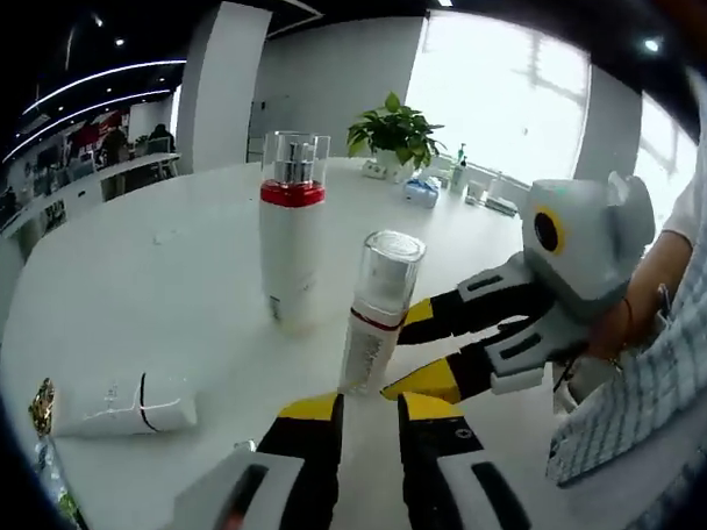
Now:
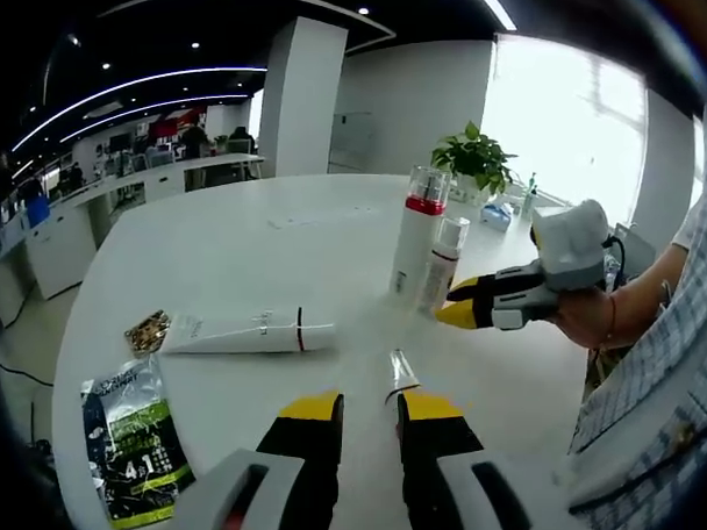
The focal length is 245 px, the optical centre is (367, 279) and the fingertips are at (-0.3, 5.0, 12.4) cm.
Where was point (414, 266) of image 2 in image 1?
[288, 288]
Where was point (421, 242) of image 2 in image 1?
[290, 253]
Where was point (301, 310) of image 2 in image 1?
[146, 380]
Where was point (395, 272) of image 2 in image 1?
[267, 297]
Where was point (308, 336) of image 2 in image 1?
[154, 416]
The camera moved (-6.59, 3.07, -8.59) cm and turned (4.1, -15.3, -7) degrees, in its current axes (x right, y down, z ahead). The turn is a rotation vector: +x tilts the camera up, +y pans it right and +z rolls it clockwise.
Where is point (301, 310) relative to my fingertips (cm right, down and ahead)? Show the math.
In image 1: (146, 380)
Lens distortion: too large to triangulate
Depth ≈ 22.3 cm
Right of the camera = (x - centre x) · depth / focal length = (301 - 367) · 22.3 / 245 = -6.0 cm
Down from the camera = (y - centre y) · depth / focal length = (310 - 279) · 22.3 / 245 = 2.8 cm
Offset = (right, down, depth) - fingertips = (-6.0, 2.8, 22.3) - (-0.3, 5.0, 12.4) = (-5.7, -2.2, 9.9) cm
Is that point where the fingertips would close? no
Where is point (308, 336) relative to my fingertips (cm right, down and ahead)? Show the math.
In image 1: (154, 416)
Lens distortion: too large to triangulate
Depth ≈ 20.5 cm
Right of the camera ≈ -5.1 cm
Down from the camera ≈ 4.9 cm
Offset = (right, down, depth) - fingertips = (-5.1, 4.9, 20.5) - (-0.3, 5.0, 12.4) = (-4.8, -0.1, 8.1) cm
Is that point where the fingertips would close? no
